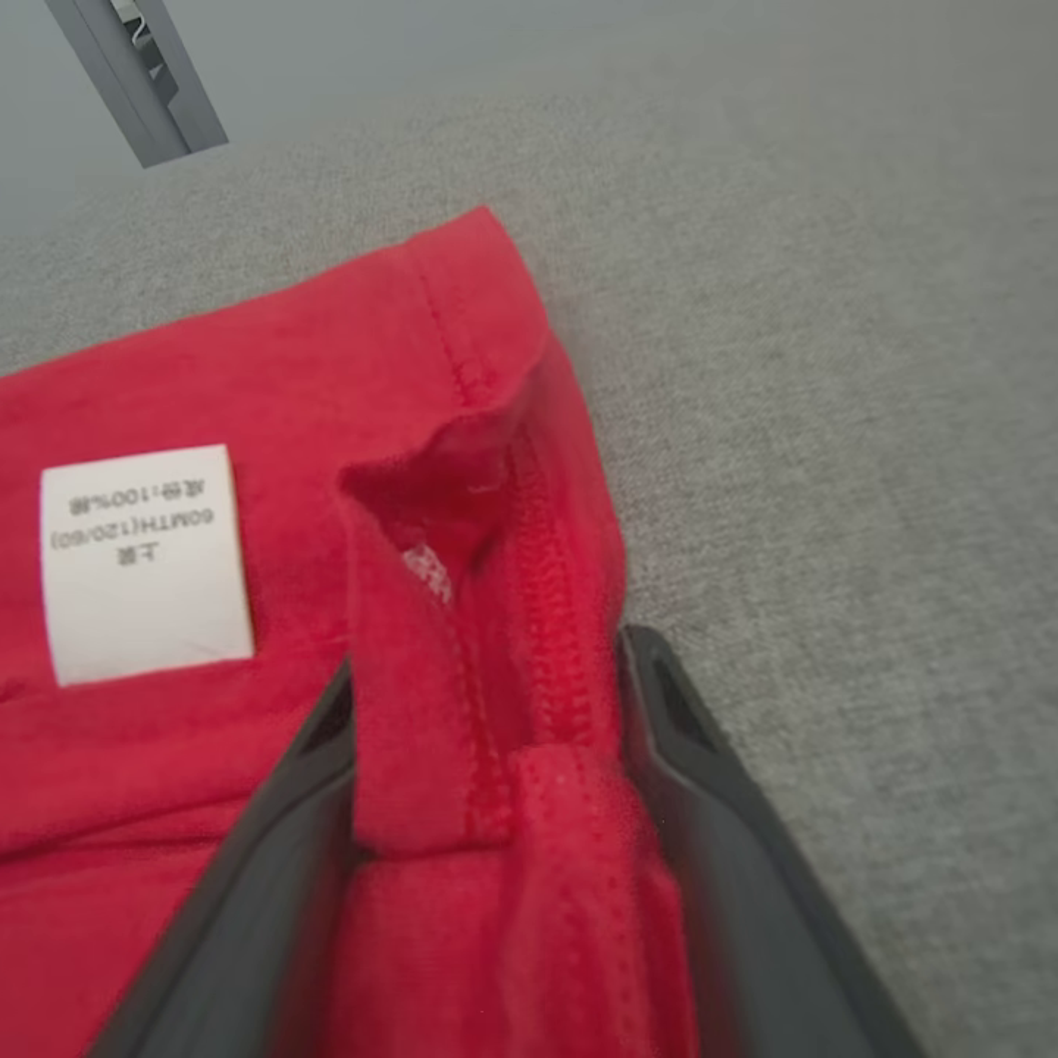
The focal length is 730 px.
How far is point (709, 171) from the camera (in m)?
0.16
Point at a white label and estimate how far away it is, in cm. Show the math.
Location: (141, 553)
Endpoints: (126, 457), (154, 670)
Size in pixels = √((154 − 126)² + (670 − 457)²) = 215 px
Actual size ≈ 3.3 cm
Depth = focal length × actual size / size in pixels = 730 × 3.3 / 215 = 11.2 cm
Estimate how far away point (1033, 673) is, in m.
0.08
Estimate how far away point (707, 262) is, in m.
0.14
